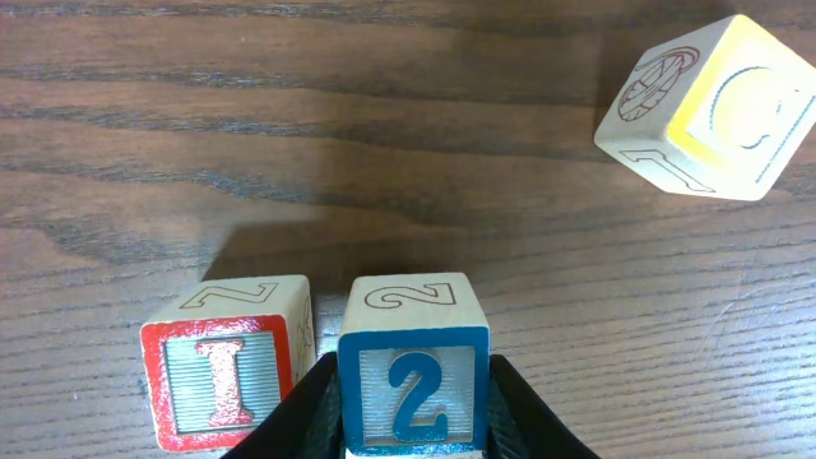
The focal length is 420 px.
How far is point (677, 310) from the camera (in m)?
0.126
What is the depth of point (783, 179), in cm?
12.2
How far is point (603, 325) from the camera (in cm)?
12.4
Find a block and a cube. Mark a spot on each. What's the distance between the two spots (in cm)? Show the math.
Block: pixel (706, 123), depth ≈ 8.7 cm
Cube: pixel (415, 333), depth ≈ 7.8 cm
Difference in the image plane ≈ 7.5 cm
Depth difference = 8.7 - 7.8 = 0.9 cm
Total distance = √(difference in the image plane² + depth difference²) = √(7.5² + 0.9²) = 7.6 cm
